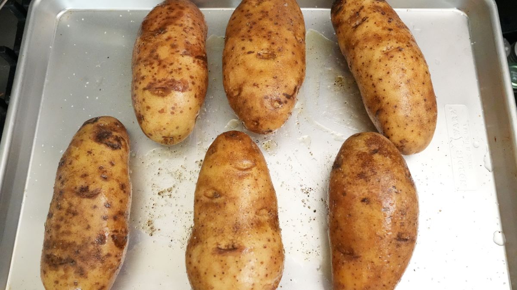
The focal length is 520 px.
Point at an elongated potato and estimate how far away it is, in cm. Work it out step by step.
Position in the image: (235, 220)
Edge pixels: (233, 131), (235, 289)
Apparent size = √((235 − 233)² + (289 − 131)²) = 158 px
True size ≈ 10.3 cm
Distance from the camera = focal length × true size ÷ apparent size = 520 × 10.3 ÷ 158 = 33.9 cm
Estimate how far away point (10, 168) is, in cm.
40.2
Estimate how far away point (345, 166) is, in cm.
35.3
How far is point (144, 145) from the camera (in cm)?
41.2
